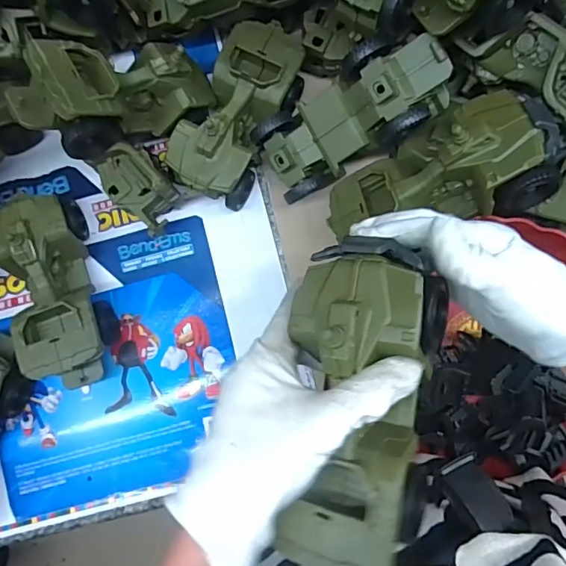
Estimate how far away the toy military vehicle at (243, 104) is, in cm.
51.5
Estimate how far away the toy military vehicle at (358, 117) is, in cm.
46.1
